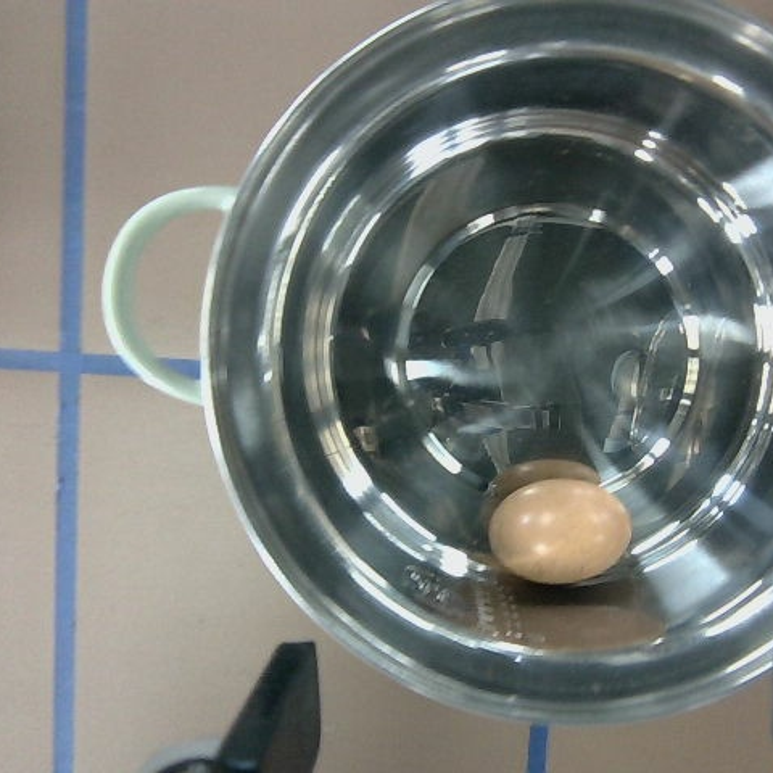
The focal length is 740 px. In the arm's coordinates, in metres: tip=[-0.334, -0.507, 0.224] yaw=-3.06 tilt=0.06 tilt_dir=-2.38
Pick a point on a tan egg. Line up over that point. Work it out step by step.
Tan egg: at (559, 532)
Where the gripper would land: (493, 492)
Gap right in the picture ≈ 0.025 m
Gap up in the picture ≈ -0.010 m
Picture right, in the arm's axes = (cos(yaw), sin(yaw)) = (cos(-3.06), sin(-3.06)) = (-0.997, -0.082)
Picture up, in the arm's axes = (-sin(yaw), cos(yaw)) = (0.082, -0.997)
Move = gap right × picture right + gap up × picture up = 0.025 × (-0.997, -0.082) + (-0.010) × (0.082, -0.997) = (-0.026, 0.008) m
Goal = tip + move = (-0.334, -0.507) + (-0.026, 0.008) = (-0.360, -0.499) m
Length of the move = √((-0.026)² + 0.008²) = 0.027 m
Lined up before moving (within 0.02 m)? 0.027 ≥ 0.02, so no
